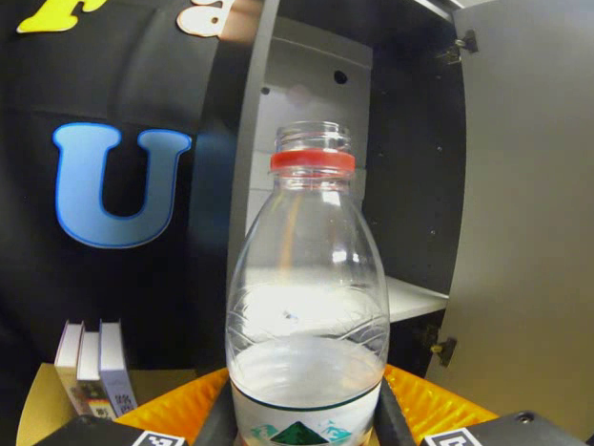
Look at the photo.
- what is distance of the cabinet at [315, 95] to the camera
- about 24 inches
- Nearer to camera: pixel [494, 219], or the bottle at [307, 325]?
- the bottle at [307, 325]
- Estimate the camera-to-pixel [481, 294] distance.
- about 15 inches
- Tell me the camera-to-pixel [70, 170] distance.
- about 20 inches
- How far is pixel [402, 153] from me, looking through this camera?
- about 23 inches
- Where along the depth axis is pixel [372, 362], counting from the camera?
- about 4 inches
